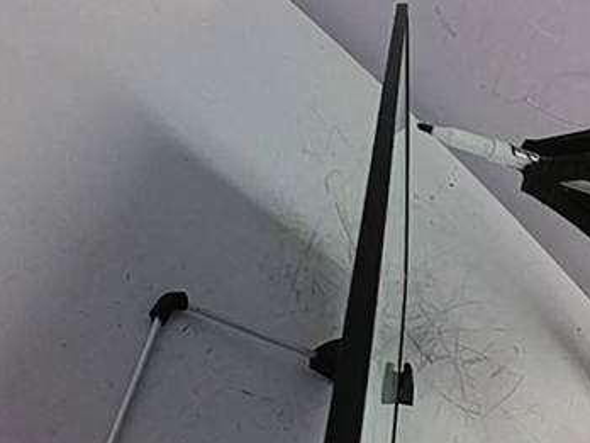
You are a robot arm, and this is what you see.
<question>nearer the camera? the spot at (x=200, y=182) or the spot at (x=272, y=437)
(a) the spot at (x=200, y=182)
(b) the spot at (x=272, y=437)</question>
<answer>(b)</answer>
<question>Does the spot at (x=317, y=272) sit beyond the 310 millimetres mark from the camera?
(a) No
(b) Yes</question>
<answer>(b)</answer>
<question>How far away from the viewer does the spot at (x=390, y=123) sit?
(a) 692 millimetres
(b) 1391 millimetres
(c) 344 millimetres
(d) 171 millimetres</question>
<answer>(d)</answer>
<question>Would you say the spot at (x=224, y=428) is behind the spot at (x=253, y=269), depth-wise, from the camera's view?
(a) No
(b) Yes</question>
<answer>(a)</answer>
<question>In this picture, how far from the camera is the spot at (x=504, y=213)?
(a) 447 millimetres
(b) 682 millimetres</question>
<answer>(b)</answer>
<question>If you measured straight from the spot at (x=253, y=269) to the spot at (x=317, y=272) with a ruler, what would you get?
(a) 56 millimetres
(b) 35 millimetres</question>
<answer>(a)</answer>
